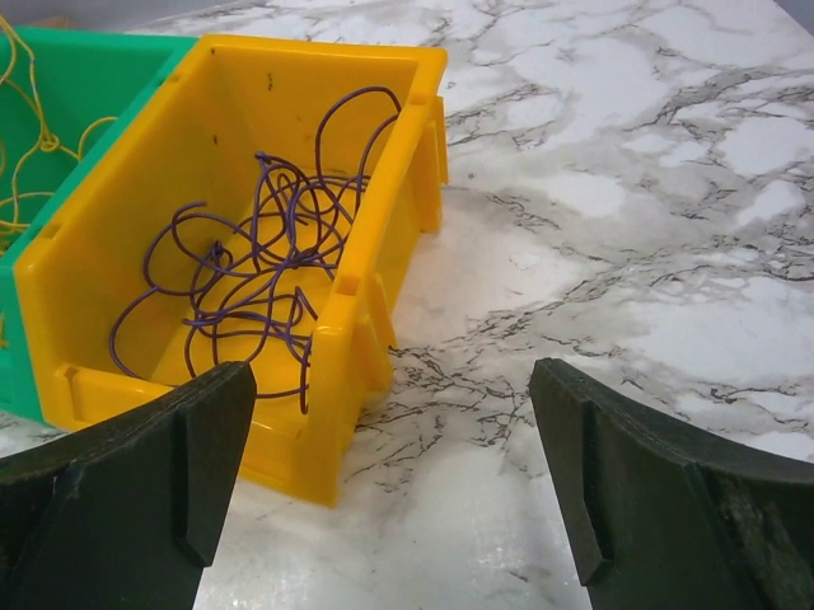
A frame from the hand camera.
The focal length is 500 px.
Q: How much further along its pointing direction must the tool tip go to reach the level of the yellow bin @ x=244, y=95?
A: About 15.8 centimeters.
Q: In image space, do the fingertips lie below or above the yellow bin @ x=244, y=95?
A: Below.
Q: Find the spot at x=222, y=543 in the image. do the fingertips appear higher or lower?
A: Higher.
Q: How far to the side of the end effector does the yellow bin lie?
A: Left by 7.5 centimeters.
